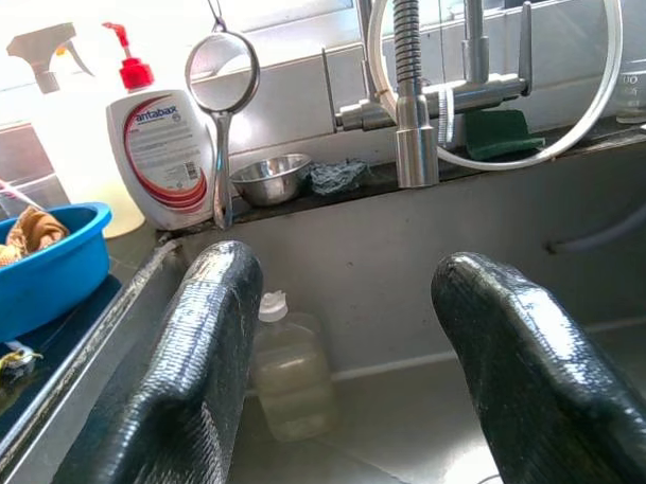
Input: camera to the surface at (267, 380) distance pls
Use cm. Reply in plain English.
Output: The estimated depth of the surface at (267, 380) from the camera is 43.3 cm.
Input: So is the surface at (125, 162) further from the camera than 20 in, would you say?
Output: No.
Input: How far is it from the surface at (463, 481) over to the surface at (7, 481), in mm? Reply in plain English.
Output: The vector from the surface at (463, 481) to the surface at (7, 481) has a length of 354 mm.
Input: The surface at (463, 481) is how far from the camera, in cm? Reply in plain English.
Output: The surface at (463, 481) has a depth from the camera of 38.8 cm.
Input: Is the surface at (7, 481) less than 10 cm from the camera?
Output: No.
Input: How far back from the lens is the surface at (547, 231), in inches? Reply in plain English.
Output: From where the picture was taken, the surface at (547, 231) is about 17.8 in away.
